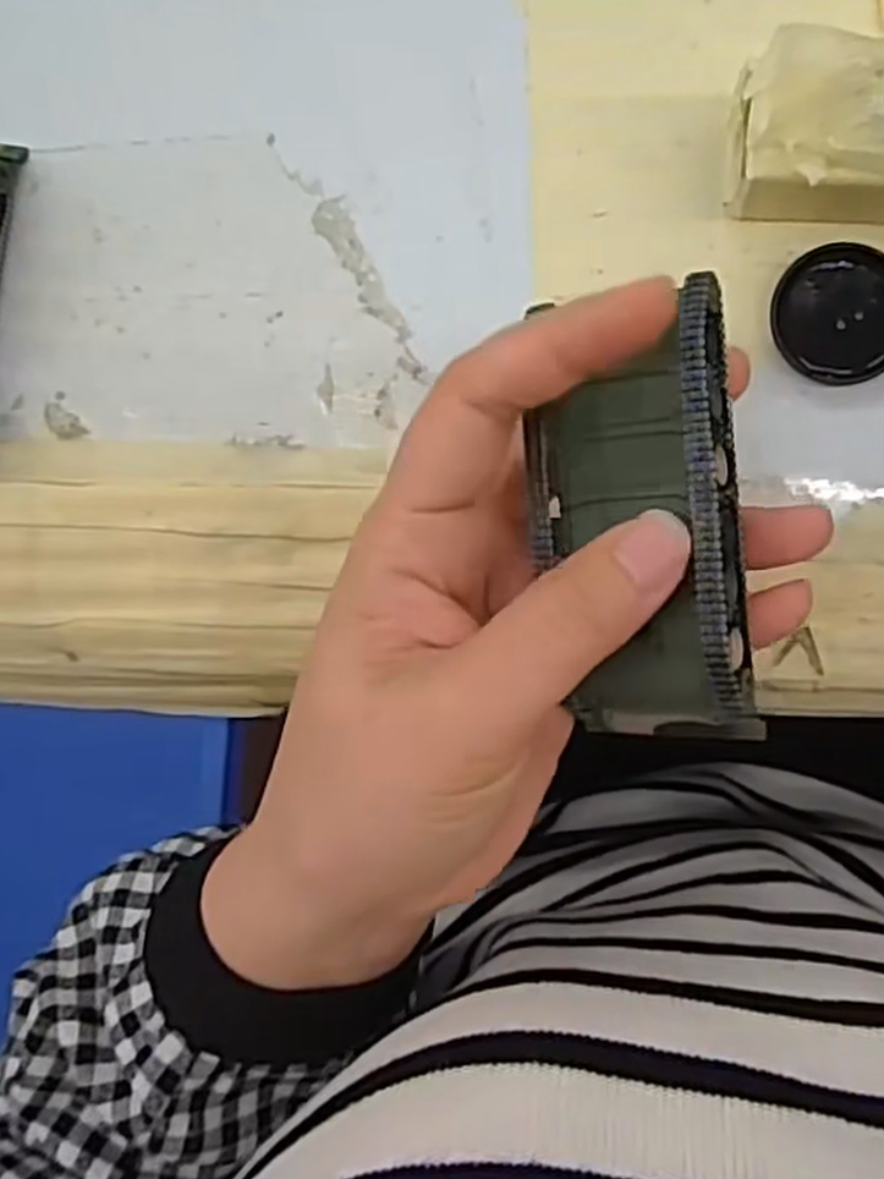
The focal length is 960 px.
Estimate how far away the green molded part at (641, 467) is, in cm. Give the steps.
Opposite edges: (689, 275), (732, 736)
True size ≈ 10.0 cm
Size in the image = √((732 - 689)² + (736 - 275)²) = 463 px
Distance = focal length · true size / size in the image = 960 · 10.0 / 463 = 20.7 cm
